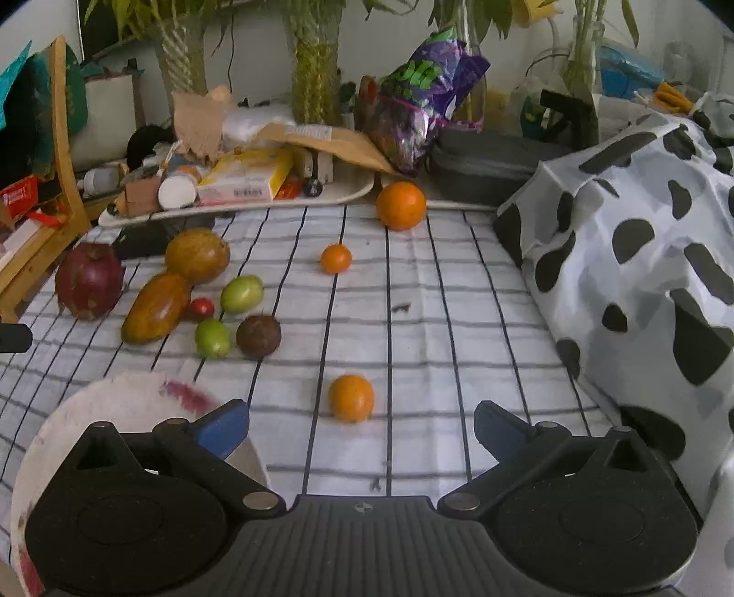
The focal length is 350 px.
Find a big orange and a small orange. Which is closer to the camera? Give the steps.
Big orange: pixel (402, 206), depth ≈ 32.9 cm
Small orange: pixel (352, 397), depth ≈ 19.8 cm
Depths: 19.8 < 32.9
Closer to the camera: small orange
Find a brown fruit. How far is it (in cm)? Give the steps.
Pixel: (259, 336)
Edge pixels: (258, 314), (258, 360)
Span in pixels = 360 − 314 = 46 px
Real span ≈ 3.3 cm
Distance = focal length × real span ÷ span in pixels = 350 × 3.3 ÷ 46 = 25.1 cm
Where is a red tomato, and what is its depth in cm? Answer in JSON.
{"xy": [201, 307], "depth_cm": 26.1}
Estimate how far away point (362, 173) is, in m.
0.435
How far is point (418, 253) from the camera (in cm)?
32.5
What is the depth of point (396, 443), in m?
0.195
